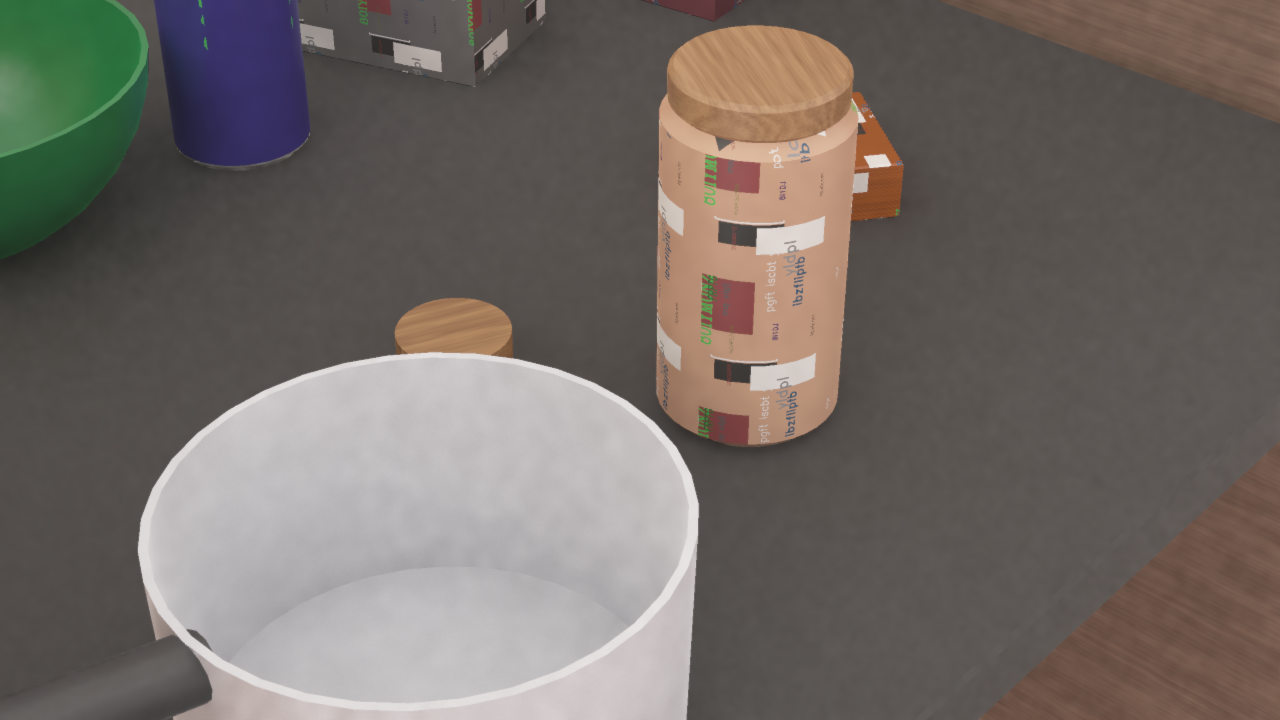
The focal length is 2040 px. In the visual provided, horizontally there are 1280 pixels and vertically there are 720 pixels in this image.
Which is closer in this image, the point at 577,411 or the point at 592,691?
the point at 592,691

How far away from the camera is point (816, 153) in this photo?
0.729 metres

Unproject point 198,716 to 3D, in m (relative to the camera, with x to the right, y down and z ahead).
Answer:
(-0.129, 0.104, 0.594)

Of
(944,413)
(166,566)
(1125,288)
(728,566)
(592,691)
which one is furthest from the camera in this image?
(1125,288)

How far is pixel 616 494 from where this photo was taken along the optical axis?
690 millimetres

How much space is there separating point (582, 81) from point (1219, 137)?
32.3 cm

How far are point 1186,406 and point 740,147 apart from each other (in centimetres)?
23.3

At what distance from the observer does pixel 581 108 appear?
103.5 centimetres

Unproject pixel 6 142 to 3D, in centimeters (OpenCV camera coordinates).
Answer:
(-30.5, -10.5, 98.3)

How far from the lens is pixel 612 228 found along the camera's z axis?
940 mm

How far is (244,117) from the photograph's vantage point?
962mm

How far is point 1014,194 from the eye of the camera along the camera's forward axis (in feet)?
3.171

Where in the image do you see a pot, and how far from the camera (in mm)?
(410,557), 736 mm

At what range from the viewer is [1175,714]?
1274mm

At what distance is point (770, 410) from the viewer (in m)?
0.789

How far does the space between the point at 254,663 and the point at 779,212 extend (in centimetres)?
24.4

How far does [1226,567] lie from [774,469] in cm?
50.1

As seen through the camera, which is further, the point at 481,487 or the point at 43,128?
the point at 43,128
